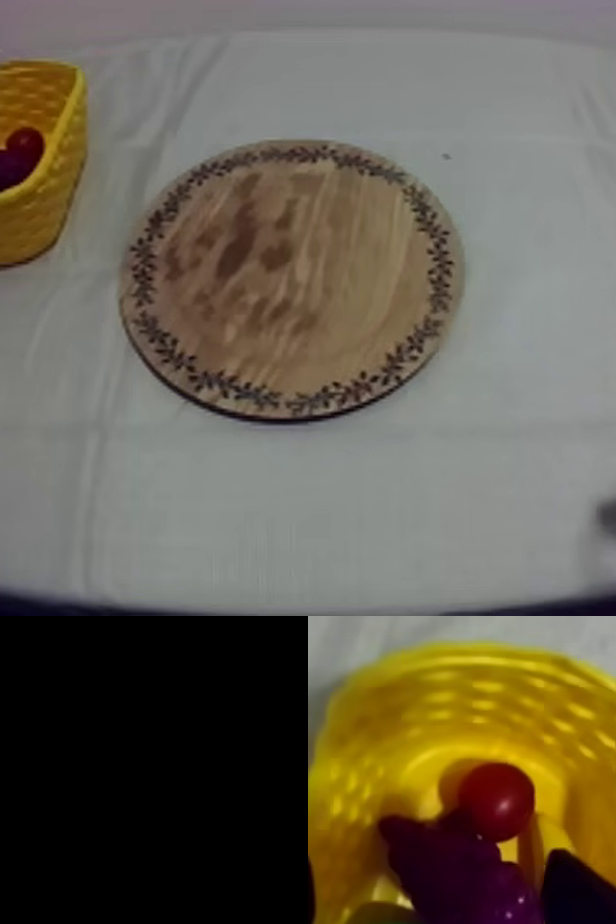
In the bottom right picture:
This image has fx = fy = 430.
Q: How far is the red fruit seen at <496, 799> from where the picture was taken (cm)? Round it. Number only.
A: 26
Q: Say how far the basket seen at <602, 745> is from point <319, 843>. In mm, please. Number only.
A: 167
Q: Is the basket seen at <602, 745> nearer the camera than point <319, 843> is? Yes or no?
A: no
